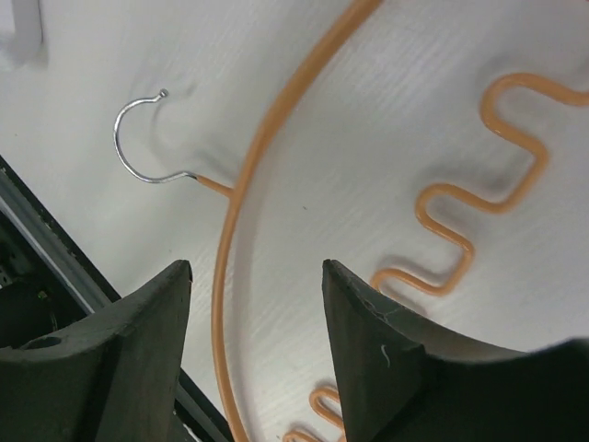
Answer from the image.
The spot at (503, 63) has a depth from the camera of 15.8 centimeters.
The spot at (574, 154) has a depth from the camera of 15.8 centimeters.
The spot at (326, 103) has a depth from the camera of 19.1 centimeters.
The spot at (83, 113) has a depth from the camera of 26.3 centimeters.
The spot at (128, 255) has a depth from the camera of 28.8 centimeters.
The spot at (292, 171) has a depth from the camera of 21.0 centimeters.
